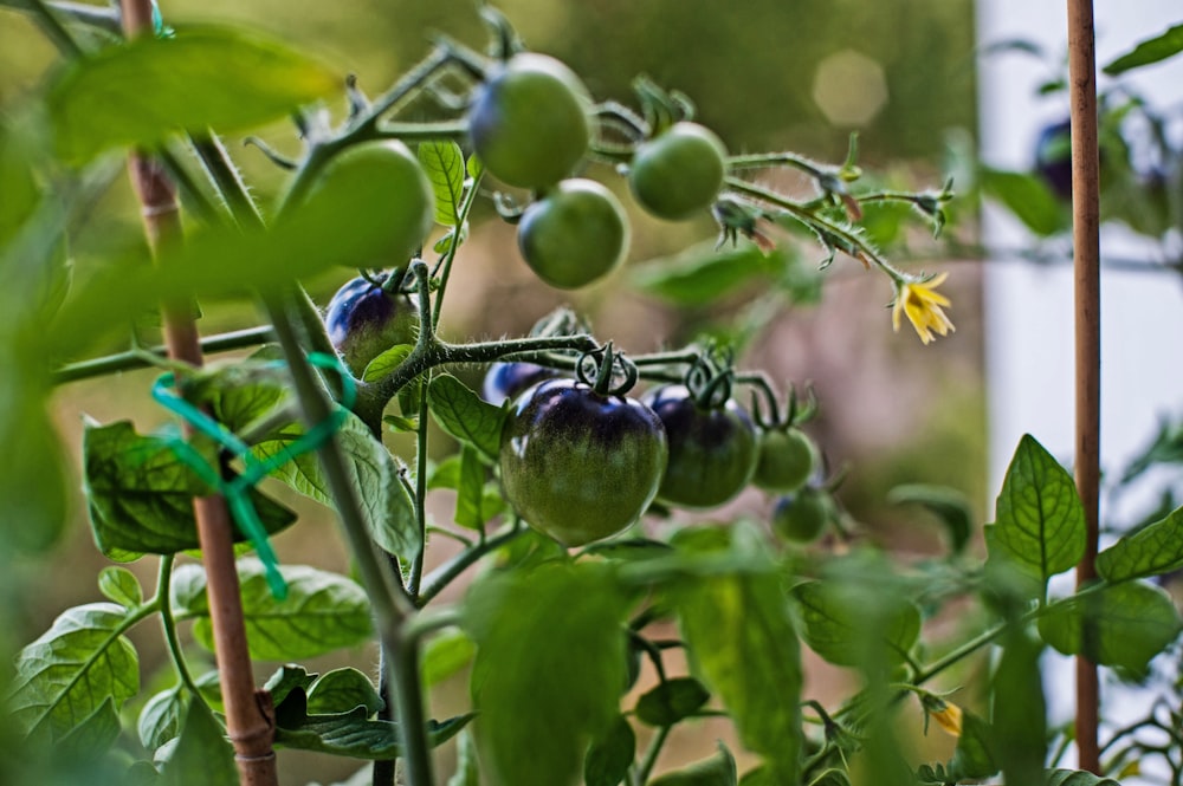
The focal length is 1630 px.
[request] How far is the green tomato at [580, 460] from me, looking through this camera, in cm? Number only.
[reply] 51.2
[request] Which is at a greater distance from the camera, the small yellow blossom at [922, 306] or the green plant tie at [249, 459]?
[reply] small yellow blossom
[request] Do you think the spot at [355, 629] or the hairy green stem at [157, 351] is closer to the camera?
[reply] hairy green stem at [157, 351]
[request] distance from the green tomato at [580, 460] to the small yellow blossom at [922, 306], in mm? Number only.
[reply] 135
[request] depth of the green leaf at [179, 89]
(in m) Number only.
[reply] 0.377
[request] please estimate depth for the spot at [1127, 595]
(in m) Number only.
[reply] 0.544
